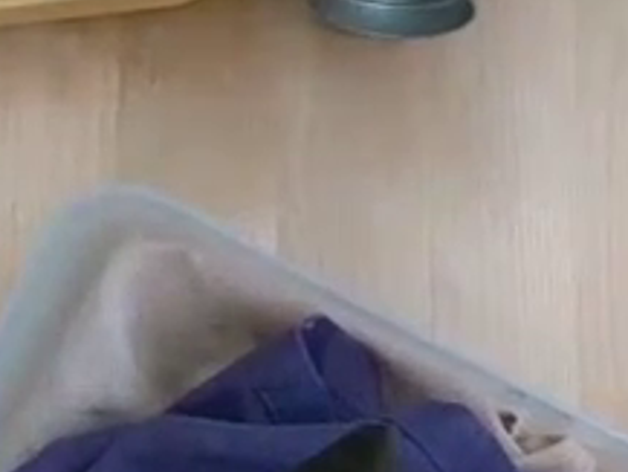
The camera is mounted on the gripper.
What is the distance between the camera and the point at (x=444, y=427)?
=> 0.221 m
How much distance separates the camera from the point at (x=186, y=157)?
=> 0.298 m
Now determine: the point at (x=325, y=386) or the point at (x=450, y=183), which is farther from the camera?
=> the point at (x=450, y=183)
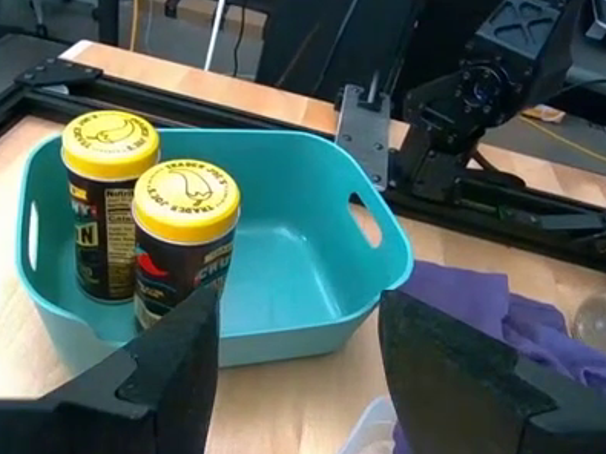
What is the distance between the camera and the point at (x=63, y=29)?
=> 2.450 m
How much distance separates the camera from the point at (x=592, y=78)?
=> 0.647 m
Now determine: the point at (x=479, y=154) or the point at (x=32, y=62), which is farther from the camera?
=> the point at (x=32, y=62)
